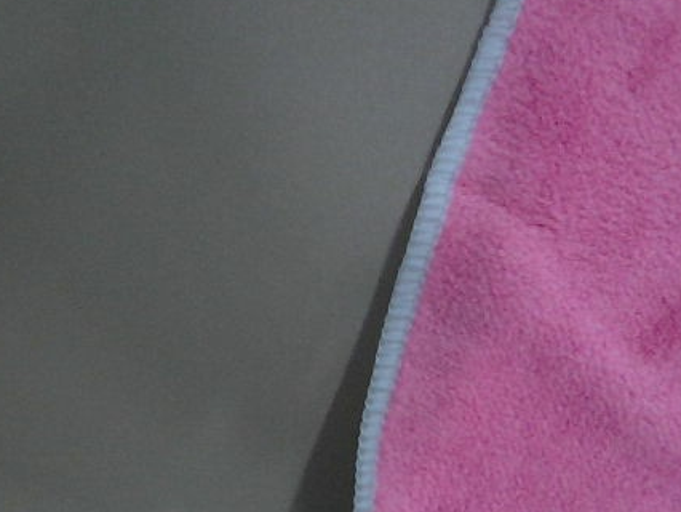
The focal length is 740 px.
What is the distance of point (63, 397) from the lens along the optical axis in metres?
0.170

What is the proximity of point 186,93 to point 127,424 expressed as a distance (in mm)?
79

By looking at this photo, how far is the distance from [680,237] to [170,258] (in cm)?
12.8

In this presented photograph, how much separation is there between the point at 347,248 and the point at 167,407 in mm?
57

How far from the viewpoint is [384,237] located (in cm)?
18.2

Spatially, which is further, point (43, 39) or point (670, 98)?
point (670, 98)

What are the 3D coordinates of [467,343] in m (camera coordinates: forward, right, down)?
(0.184, 0.031, 0.022)

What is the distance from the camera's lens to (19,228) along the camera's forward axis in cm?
16.8

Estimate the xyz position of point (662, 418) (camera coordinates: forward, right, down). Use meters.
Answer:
(0.190, 0.082, 0.041)

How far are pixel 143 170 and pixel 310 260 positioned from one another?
4.5cm

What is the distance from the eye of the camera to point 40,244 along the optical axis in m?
0.169

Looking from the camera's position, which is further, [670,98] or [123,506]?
[670,98]

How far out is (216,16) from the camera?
175 mm

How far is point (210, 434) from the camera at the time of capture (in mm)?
175

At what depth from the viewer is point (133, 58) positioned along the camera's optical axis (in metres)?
0.172

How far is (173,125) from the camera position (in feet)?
0.570

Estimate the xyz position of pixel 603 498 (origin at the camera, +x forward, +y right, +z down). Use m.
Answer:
(0.190, 0.067, 0.062)

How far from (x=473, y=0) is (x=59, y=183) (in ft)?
0.355

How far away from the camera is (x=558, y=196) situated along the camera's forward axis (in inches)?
7.39

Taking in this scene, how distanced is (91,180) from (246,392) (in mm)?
62
